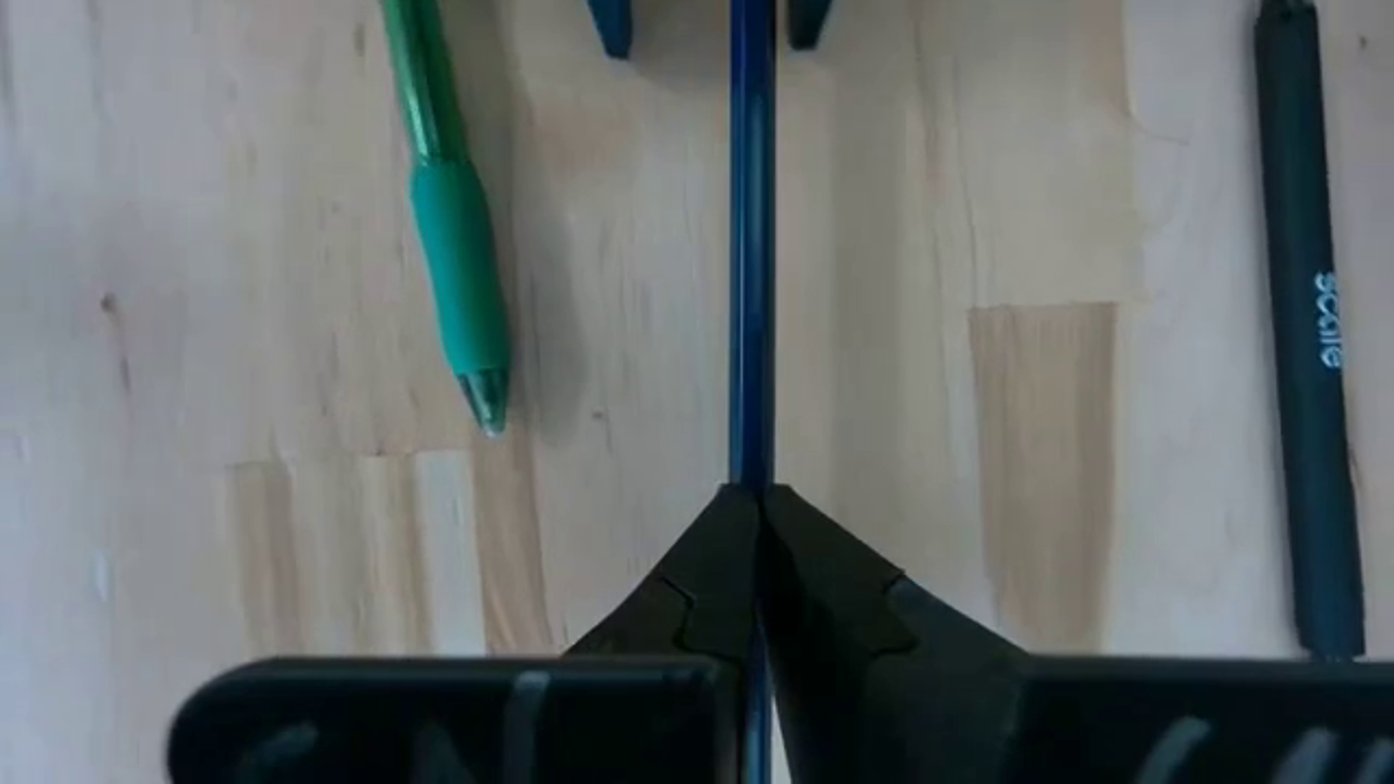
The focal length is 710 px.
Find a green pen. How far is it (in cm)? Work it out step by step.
Pixel: (447, 242)
Edge pixels: (414, 223), (488, 207)
Span in pixels = sqrt((488 - 414)**2 + (223 - 207)**2) = 76 px
True span ~ 1.2 cm
Depth = focal length * true span / span in pixels = 710 * 1.2 / 76 = 11.2 cm
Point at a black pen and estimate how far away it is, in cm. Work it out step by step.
Pixel: (1305, 327)
Edge pixels: (1274, 332), (1339, 327)
Span in pixels = sqrt((1339 - 1274)**2 + (332 - 327)**2) = 65 px
True span ~ 1.1 cm
Depth = focal length * true span / span in pixels = 710 * 1.1 / 65 = 12.0 cm
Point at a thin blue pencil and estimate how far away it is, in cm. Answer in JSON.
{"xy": [752, 242], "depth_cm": 11.4}
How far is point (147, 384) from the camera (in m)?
0.114
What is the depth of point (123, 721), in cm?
11.2
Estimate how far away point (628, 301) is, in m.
0.123
